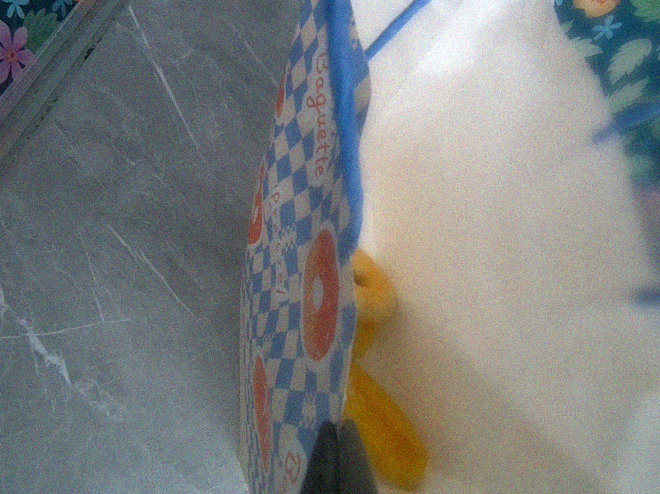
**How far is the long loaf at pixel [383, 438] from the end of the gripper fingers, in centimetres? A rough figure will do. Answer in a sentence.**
That's about 18 centimetres.

